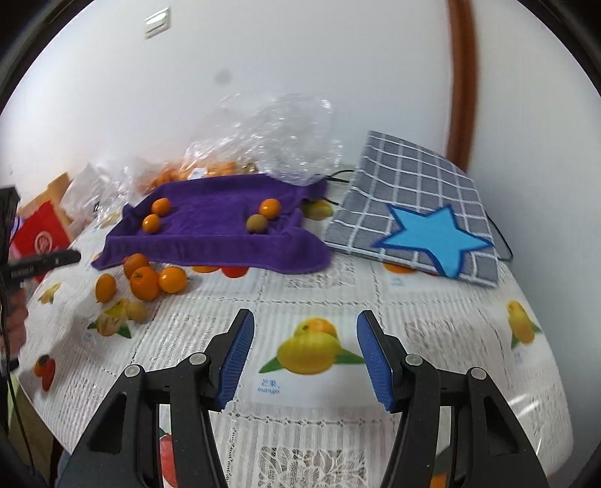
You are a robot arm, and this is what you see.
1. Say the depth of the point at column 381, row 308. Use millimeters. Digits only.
219
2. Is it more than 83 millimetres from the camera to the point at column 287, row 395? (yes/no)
Yes.
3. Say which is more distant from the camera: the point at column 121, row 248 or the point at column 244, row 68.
point at column 244, row 68
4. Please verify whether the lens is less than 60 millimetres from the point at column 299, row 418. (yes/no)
No.
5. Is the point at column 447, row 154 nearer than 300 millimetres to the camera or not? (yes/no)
No.
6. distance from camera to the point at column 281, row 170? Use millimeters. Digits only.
403
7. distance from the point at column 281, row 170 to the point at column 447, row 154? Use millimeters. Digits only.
463
